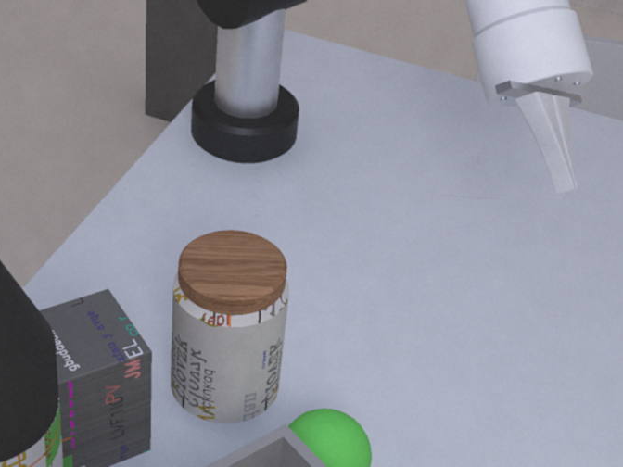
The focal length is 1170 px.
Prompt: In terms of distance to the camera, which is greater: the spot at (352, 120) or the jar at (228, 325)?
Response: spot at (352, 120)

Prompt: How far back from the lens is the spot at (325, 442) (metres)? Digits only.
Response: 0.676

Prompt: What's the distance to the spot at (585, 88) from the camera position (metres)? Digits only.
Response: 1.427

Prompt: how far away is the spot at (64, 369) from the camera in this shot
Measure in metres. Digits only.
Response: 0.655

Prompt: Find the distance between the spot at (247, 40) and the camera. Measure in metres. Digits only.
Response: 0.917

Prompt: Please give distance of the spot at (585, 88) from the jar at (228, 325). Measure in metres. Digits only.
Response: 0.861

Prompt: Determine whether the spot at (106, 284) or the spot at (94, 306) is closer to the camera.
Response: spot at (94, 306)

